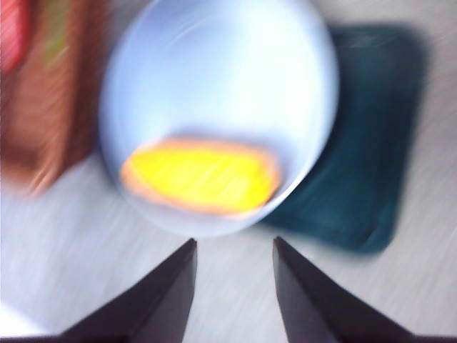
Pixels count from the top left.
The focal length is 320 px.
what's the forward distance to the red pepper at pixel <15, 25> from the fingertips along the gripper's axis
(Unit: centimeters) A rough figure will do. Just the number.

29

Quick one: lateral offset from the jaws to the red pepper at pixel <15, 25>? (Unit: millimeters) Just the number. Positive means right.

-246

